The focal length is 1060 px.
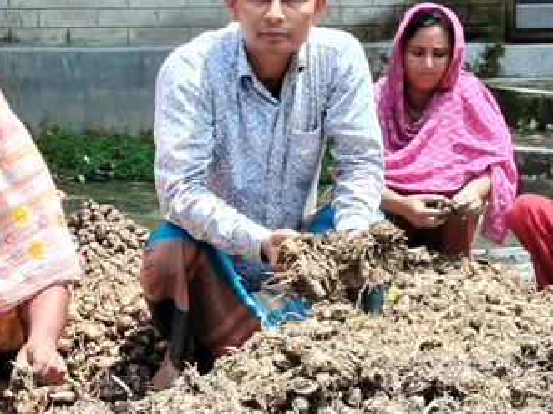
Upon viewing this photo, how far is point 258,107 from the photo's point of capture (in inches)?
138

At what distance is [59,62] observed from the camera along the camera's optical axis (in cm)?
851

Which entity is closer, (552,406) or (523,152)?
(552,406)

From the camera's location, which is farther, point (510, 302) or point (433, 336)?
point (510, 302)

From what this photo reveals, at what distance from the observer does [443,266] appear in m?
4.19

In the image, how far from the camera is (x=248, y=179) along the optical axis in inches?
139

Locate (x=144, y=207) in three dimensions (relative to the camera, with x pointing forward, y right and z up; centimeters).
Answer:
(723, -88, -1)

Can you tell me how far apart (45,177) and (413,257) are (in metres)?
1.38

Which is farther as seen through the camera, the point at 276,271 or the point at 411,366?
the point at 276,271

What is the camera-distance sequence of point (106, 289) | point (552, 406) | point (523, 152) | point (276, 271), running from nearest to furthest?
point (552, 406) < point (276, 271) < point (106, 289) < point (523, 152)

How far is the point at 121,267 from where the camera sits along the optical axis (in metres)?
4.71

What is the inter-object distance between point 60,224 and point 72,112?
209 inches

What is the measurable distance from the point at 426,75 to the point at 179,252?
1.63 metres

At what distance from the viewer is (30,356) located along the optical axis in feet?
10.4

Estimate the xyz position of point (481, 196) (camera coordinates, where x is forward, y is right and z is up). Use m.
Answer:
(4.46, 0.87, 0.05)

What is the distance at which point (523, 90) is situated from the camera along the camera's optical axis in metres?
7.17

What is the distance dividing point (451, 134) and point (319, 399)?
2317mm

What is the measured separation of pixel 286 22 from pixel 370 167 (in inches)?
23.0

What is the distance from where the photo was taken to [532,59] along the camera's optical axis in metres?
7.62

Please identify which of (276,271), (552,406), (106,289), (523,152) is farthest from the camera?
(523,152)

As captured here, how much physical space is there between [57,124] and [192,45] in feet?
17.6

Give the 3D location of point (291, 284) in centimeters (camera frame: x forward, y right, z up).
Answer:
(310, 4, -23)

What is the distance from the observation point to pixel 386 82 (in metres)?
4.71
